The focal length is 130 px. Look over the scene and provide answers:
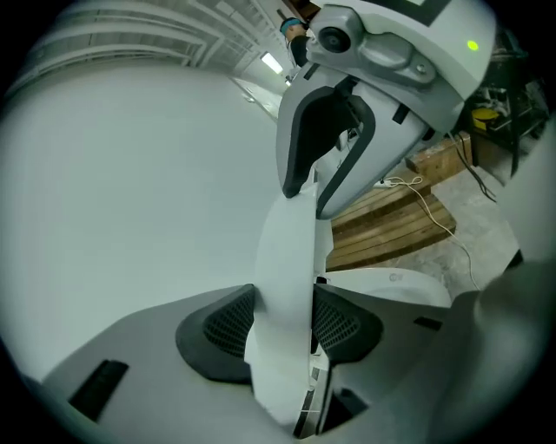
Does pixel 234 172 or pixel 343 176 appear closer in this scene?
pixel 343 176

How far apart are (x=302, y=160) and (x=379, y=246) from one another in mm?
1051

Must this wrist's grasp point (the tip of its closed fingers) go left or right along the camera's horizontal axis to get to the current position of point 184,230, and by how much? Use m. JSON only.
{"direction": "left", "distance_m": 0.363}

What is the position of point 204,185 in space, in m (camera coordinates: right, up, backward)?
(-0.351, 0.172, -0.565)

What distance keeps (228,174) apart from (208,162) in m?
0.13

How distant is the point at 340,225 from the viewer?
1.16 metres

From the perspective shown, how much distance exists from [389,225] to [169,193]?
1380 millimetres

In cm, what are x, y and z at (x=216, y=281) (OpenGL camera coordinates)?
(-23.9, -23.4, -45.5)

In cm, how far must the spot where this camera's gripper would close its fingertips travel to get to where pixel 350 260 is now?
104.2

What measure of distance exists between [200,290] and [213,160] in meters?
0.64

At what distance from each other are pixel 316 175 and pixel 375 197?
3.795 ft

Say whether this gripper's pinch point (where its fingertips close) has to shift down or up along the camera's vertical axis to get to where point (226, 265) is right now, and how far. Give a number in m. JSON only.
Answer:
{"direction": "down", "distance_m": 0.133}

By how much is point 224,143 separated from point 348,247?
1.25 m

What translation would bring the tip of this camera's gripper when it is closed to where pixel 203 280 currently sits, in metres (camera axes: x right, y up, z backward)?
(-0.282, -0.165, -0.310)

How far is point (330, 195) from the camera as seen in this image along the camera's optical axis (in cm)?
9.1

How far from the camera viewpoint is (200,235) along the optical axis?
0.47 meters

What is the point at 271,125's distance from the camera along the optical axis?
154.4 cm

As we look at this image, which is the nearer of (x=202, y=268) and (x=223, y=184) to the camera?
(x=202, y=268)

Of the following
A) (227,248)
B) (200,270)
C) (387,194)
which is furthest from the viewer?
(387,194)

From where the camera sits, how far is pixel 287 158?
10.8 cm

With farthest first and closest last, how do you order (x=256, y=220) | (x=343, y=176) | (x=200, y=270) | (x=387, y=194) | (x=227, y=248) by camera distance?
(x=387, y=194), (x=256, y=220), (x=227, y=248), (x=200, y=270), (x=343, y=176)

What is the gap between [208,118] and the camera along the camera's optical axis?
0.74 m

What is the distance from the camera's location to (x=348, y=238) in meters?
1.09

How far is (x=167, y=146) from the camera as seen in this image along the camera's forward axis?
46.6 centimetres

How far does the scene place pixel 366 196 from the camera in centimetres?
110.7

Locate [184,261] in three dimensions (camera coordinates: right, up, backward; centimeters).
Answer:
(-33.2, -14.3, -39.6)

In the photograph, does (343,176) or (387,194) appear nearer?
(343,176)
